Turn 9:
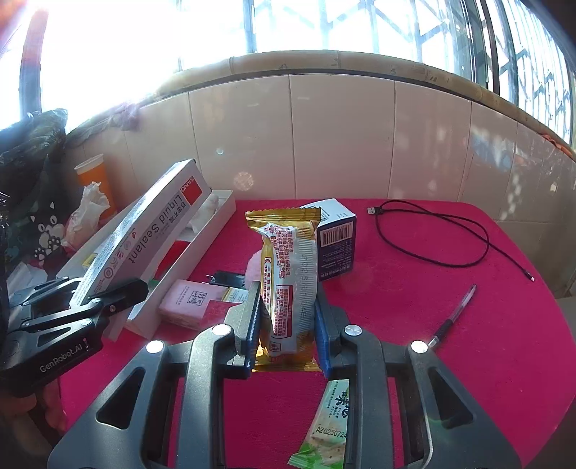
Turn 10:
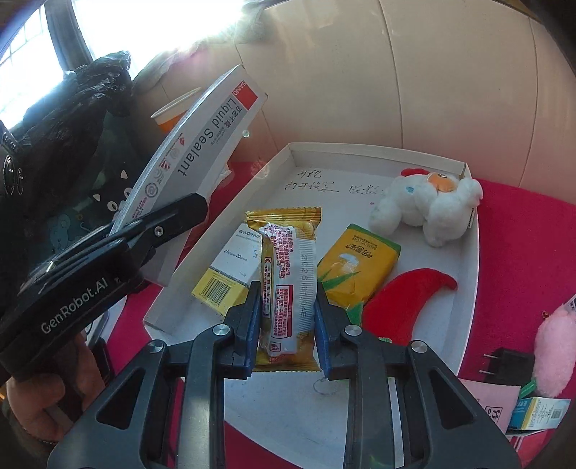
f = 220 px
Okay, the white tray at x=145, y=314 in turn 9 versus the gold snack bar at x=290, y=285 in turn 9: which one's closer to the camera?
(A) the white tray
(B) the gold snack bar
B
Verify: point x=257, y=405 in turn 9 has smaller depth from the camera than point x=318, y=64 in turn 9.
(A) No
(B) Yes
B
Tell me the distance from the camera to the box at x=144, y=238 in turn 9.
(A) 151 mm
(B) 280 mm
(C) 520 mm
A
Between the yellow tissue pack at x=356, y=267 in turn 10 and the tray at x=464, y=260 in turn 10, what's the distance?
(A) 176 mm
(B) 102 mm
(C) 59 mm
B
